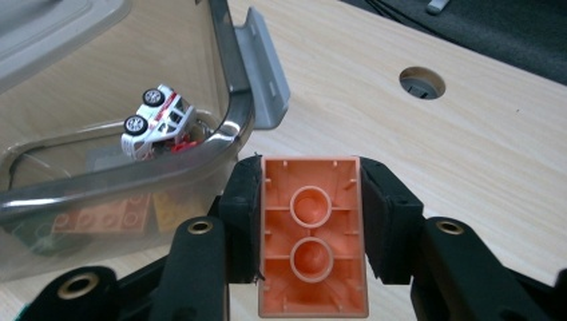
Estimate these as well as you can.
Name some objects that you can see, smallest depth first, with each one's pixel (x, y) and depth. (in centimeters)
- clear plastic bin: [68, 197], 10.1 cm
- white toy car: [165, 121], 22.7 cm

